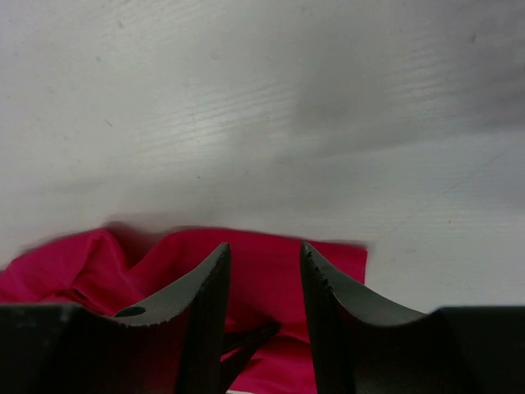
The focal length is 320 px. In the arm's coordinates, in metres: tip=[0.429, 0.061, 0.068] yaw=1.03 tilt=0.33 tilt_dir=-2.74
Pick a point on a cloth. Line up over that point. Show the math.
Cloth: at (90, 270)
Where the gripper would land: (292, 173)
Error right in the image ≈ -0.199 m
Error up in the image ≈ -0.148 m
Image right, in the arm's axes = (cos(yaw), sin(yaw)) = (cos(1.03), sin(1.03)) = (0.515, 0.857)
Image up, in the arm's axes = (-sin(yaw), cos(yaw)) = (-0.857, 0.515)
Move = error right × image right + error up × image up = -0.199 × (0.515, 0.857) + (-0.148) × (-0.857, 0.515) = (0.024, -0.247) m
New position = tip + move = (0.429, 0.061) + (0.024, -0.247) = (0.453, -0.186) m
Length of the move = √(0.024² + (-0.247)²) = 0.248 m
Already lined up (within 0.02 m)? 0.248 ≥ 0.02, so no
